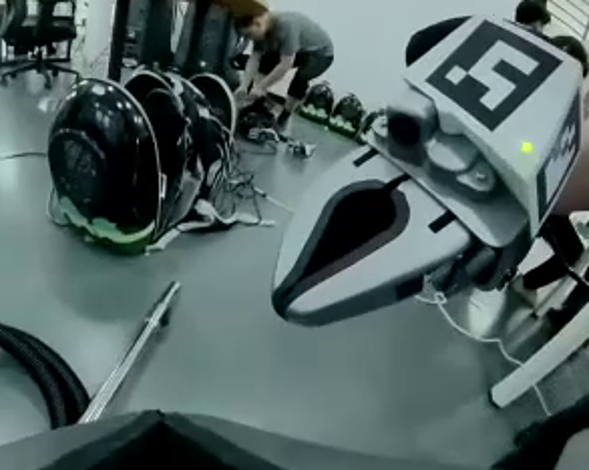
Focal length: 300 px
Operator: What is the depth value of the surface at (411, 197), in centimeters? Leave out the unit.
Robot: 16.4
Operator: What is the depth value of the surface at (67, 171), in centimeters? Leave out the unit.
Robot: 49.5
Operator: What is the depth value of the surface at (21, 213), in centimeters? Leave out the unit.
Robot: 62.6
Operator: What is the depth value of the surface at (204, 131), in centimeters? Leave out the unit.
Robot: 81.7
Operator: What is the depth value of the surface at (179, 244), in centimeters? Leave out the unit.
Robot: 84.5
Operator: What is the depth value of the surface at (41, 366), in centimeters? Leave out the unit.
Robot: 32.9
